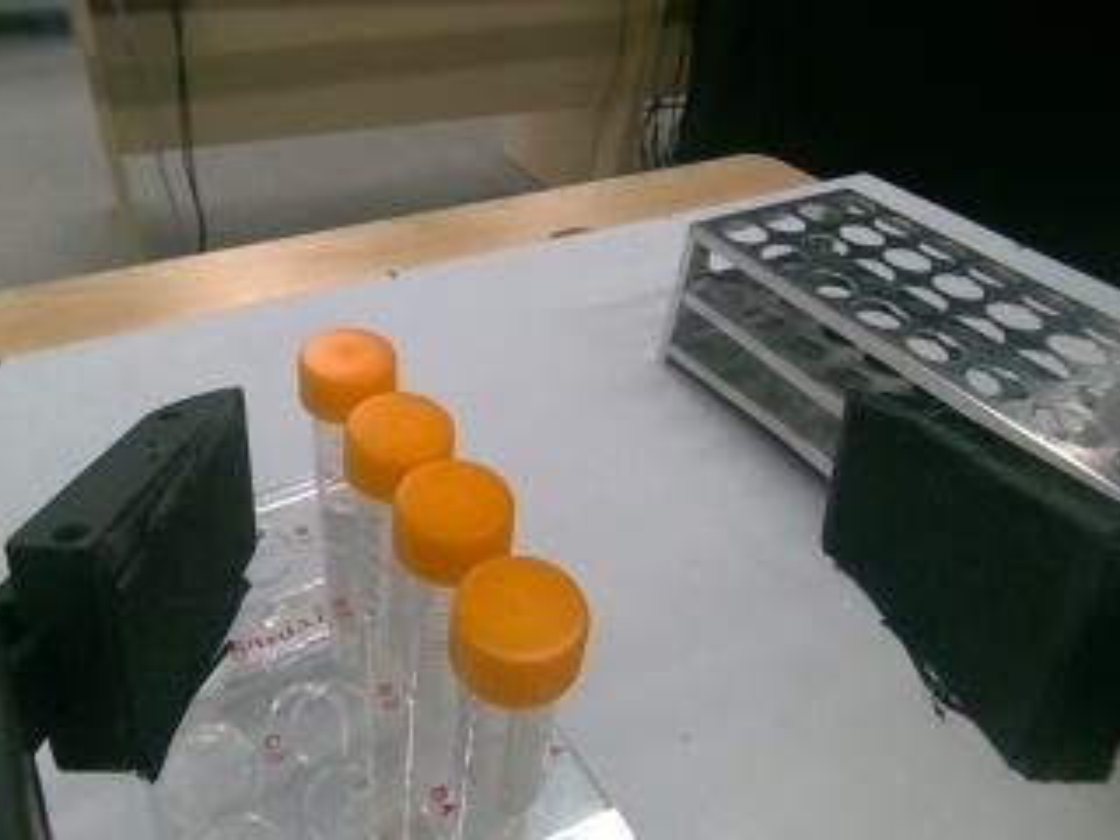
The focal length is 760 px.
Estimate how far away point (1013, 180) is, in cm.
97.5
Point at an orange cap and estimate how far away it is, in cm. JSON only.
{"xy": [519, 617], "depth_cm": 11.1}
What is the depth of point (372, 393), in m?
0.156
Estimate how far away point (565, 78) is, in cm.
162.7
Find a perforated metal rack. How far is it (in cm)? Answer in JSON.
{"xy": [841, 295], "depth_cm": 29.2}
